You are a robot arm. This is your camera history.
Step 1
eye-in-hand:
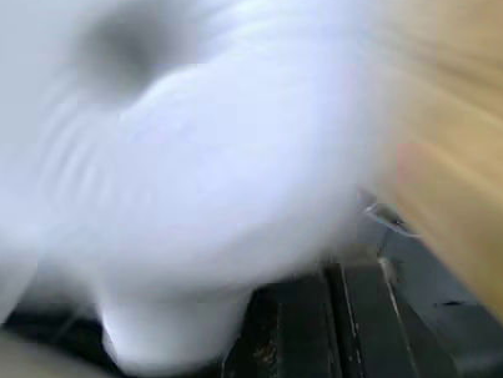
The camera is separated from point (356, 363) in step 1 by 6 centimeters.
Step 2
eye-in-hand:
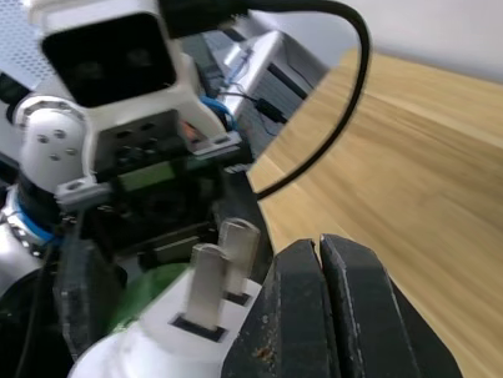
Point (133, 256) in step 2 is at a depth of 20 centimeters.
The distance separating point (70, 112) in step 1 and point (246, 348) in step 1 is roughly 4 centimeters.
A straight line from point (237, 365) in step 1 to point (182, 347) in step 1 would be 1 centimeter long.
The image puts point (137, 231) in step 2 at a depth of 20 centimeters.
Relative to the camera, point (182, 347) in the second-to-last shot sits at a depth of 7 centimeters.
